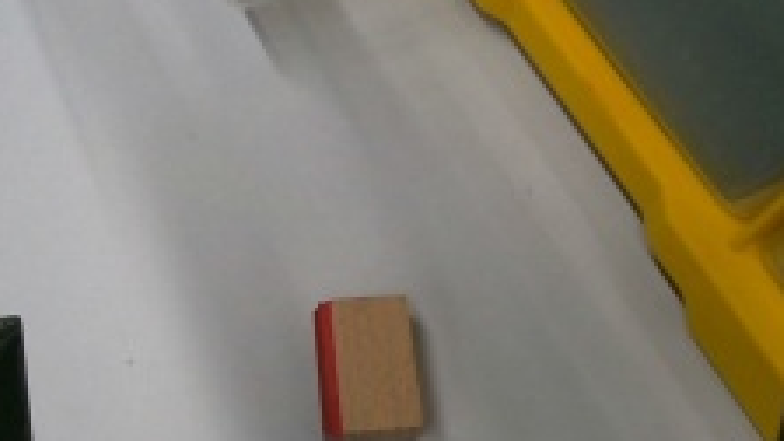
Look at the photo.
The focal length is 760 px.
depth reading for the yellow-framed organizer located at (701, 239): 19.9 cm
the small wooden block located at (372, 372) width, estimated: 2.5 cm
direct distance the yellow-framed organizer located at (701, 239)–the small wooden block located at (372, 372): 9.3 cm
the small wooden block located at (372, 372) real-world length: 3.6 cm
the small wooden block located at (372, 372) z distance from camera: 19.3 cm
